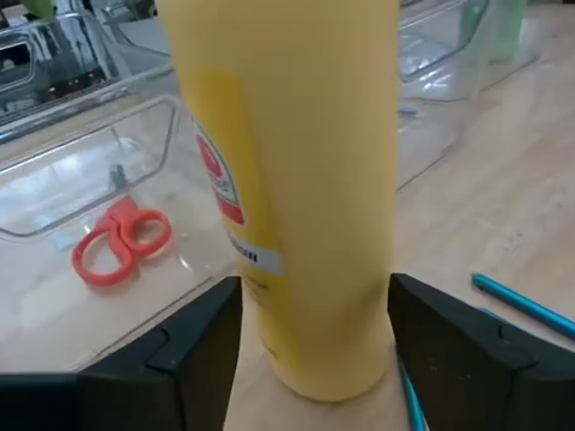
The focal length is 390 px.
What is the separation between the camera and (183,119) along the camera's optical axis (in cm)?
36.6

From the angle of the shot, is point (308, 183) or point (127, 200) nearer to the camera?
point (308, 183)

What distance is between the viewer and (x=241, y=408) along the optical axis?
0.482 feet

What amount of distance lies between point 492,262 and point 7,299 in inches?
10.13

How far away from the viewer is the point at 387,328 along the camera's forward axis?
5.10 inches

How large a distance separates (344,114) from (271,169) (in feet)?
0.061

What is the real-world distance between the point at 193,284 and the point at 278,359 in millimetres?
82

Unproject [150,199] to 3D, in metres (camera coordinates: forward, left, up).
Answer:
(0.268, 0.096, 0.011)

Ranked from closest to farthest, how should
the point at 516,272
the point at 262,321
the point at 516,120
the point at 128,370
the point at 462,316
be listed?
the point at 128,370
the point at 462,316
the point at 262,321
the point at 516,272
the point at 516,120

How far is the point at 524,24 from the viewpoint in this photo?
0.398 meters

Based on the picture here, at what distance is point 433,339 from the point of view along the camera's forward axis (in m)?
0.081

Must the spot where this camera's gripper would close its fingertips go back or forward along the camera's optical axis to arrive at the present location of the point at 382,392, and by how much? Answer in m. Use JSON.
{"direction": "forward", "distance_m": 0.034}

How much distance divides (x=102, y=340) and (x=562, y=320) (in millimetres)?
197

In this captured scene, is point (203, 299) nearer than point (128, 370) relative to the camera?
No

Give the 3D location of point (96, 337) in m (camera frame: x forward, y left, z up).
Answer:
(0.184, 0.093, -0.059)

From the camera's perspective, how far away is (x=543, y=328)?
151mm

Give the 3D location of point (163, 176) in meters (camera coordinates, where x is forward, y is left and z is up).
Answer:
(0.289, 0.093, 0.029)

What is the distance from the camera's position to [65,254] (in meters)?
0.237

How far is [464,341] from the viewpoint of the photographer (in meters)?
0.071

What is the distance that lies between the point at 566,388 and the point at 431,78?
0.331m

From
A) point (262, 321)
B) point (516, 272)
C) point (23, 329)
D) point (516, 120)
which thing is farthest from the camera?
point (516, 120)

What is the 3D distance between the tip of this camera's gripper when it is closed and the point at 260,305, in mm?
19

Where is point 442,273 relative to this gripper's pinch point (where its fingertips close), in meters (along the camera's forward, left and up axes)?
(0.070, -0.064, -0.007)

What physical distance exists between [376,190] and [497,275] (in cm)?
11.3

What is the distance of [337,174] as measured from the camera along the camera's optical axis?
0.084 m

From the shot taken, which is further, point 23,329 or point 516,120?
point 516,120

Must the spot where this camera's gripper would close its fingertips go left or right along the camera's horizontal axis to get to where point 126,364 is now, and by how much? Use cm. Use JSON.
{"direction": "left", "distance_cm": 3.2}
